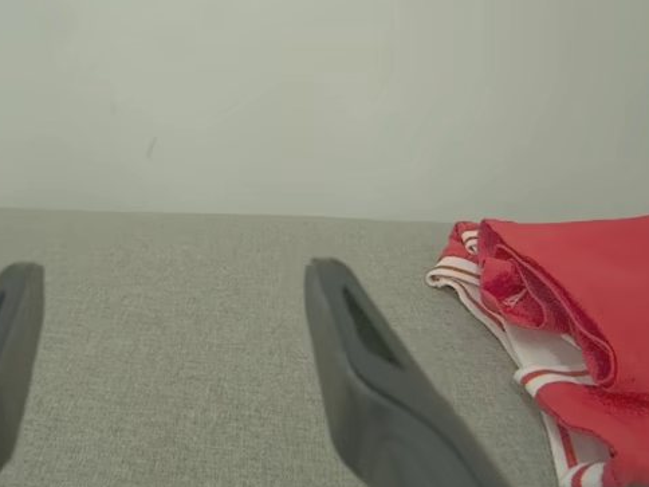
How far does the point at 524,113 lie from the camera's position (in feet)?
1.971

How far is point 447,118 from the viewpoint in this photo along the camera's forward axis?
0.599 metres

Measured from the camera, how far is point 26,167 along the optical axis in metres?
0.595

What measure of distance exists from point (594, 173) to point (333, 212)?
8.91 inches

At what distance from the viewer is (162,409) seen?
0.856ft

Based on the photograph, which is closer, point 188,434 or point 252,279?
point 188,434

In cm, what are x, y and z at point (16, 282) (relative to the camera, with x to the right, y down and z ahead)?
(-4.7, 0.6, 9.5)

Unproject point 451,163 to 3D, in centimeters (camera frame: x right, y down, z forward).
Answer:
(10.9, -7.2, 61.6)

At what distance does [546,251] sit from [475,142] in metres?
0.287

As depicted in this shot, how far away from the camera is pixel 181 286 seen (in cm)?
35.1

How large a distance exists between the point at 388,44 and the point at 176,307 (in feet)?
1.107

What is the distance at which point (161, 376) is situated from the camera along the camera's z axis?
0.280 m

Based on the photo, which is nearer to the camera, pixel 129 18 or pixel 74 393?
pixel 74 393

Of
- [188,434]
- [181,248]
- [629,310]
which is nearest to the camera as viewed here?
[188,434]

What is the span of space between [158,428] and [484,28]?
44.7cm

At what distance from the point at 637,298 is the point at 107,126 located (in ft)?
1.480

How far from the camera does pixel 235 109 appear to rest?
58.5 centimetres

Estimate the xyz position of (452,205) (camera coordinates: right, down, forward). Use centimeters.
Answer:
(11.4, -3.5, 63.4)

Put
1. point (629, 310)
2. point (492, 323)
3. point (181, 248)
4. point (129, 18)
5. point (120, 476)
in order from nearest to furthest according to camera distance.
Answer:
point (120, 476) → point (629, 310) → point (492, 323) → point (181, 248) → point (129, 18)

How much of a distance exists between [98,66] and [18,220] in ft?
0.651

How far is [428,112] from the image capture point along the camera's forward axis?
0.596 metres

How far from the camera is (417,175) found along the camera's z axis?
0.619 meters

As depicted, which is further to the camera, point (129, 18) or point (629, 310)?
point (129, 18)
